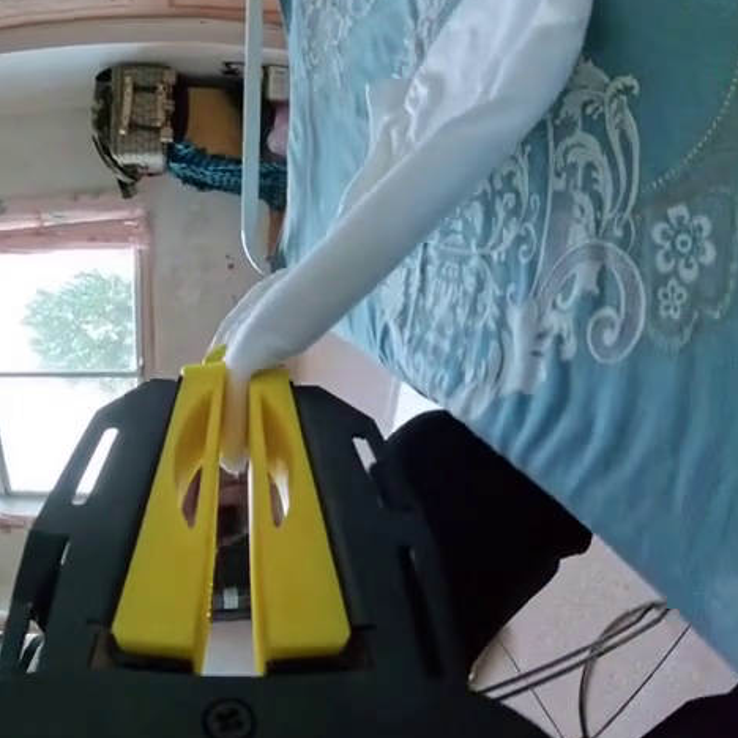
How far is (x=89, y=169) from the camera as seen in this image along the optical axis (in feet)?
9.12

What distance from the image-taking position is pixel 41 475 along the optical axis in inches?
149.13

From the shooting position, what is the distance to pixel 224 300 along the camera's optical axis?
358.6cm

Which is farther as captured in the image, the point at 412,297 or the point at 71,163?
the point at 71,163

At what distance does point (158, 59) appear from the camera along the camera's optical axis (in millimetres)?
2032

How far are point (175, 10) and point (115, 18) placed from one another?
1.120 feet

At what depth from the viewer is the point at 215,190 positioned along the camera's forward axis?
319.4cm

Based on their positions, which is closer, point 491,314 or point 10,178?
point 491,314

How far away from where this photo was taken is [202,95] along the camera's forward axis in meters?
2.39

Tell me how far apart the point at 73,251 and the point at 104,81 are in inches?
58.72

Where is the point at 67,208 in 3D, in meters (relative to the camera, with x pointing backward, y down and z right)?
(-2.786, -1.322, -2.305)

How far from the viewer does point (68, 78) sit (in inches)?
79.70

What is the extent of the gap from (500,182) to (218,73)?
2771 millimetres

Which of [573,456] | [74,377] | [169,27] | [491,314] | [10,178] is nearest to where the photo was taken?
[573,456]

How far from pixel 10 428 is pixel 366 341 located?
471.1 cm

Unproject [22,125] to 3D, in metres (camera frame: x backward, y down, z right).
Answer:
(-2.442, -2.031, -2.587)

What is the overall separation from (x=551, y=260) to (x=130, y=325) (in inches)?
156.15

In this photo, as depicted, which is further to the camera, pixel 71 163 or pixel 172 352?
pixel 172 352

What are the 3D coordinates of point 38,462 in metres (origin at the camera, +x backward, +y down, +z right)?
(-3.734, 1.034, -3.473)

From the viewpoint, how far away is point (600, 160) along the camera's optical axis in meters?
0.29

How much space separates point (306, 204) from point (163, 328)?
10.029 feet

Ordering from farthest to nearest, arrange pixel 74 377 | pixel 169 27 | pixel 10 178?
pixel 74 377 > pixel 10 178 > pixel 169 27

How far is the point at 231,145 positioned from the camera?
2.55m
